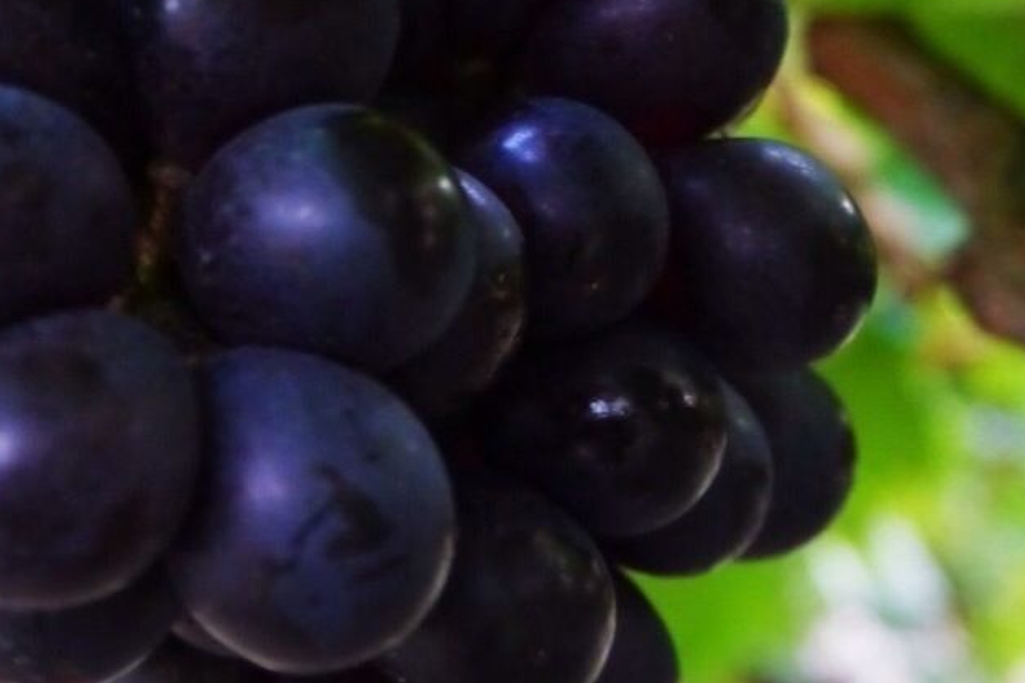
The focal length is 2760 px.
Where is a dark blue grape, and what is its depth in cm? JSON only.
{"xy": [312, 514], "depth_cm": 19.9}
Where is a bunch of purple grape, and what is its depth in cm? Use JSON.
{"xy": [312, 291], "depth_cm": 20.4}
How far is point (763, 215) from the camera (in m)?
0.235
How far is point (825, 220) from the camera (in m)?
0.235
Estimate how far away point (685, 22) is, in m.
0.236
